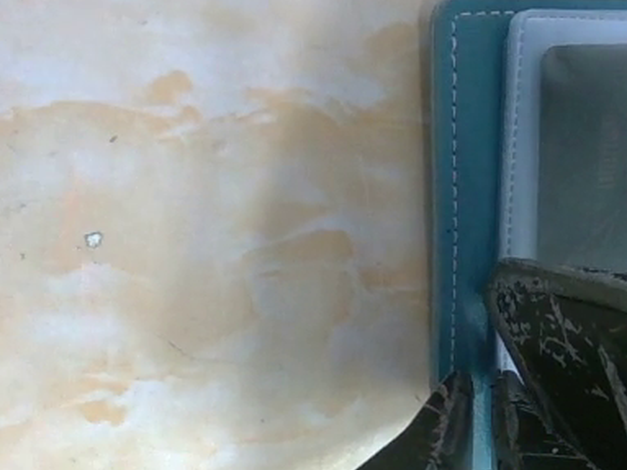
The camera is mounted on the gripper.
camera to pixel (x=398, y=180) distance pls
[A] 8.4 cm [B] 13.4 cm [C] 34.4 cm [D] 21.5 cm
B
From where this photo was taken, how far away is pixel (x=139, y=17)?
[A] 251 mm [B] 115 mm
B
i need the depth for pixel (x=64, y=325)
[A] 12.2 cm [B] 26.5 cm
A
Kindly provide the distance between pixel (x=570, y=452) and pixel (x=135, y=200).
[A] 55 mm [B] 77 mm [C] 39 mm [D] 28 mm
B
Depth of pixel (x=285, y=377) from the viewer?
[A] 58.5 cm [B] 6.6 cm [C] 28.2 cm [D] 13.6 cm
D
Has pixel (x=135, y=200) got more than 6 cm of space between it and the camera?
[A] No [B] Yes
B
